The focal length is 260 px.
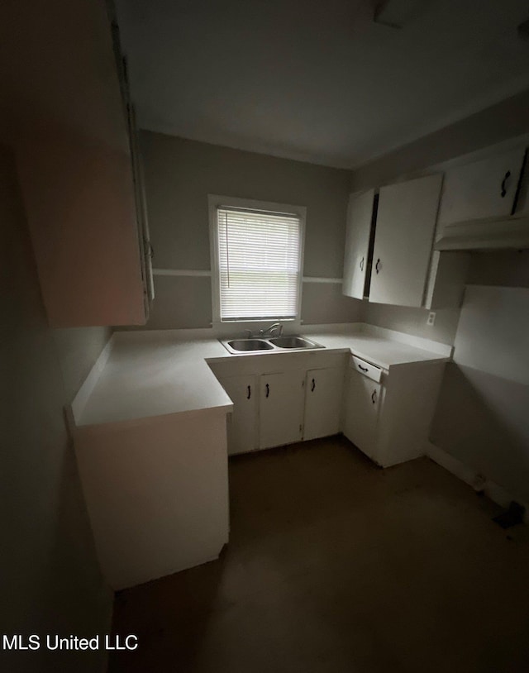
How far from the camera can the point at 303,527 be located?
1.58m

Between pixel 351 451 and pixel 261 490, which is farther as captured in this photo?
pixel 351 451

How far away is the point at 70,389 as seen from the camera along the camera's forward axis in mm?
1051

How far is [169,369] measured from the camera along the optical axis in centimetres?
161

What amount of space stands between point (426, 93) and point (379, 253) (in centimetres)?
98

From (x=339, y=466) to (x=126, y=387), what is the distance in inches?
67.5

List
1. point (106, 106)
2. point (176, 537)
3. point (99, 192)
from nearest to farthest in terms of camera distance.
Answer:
point (106, 106) < point (99, 192) < point (176, 537)

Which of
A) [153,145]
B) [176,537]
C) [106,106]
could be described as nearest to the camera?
[106,106]

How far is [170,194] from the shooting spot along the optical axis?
206cm

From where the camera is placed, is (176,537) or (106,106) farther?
(176,537)

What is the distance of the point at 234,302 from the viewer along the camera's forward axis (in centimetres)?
242

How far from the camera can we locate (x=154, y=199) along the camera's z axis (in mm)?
2031

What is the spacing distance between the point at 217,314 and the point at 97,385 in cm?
121

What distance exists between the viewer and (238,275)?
7.80 feet

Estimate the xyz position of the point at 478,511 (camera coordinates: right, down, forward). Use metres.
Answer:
(1.42, 1.16, 1.71)

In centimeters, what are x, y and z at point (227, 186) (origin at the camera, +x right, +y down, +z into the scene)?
(-31, -127, 219)

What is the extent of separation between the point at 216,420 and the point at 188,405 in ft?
0.49

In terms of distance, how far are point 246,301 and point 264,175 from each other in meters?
1.11

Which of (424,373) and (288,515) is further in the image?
(424,373)

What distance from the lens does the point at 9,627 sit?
0.56 metres

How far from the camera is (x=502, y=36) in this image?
1.15 meters

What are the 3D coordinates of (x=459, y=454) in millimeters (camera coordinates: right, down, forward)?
(1513, 912, 1991)

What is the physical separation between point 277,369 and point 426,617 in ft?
4.92
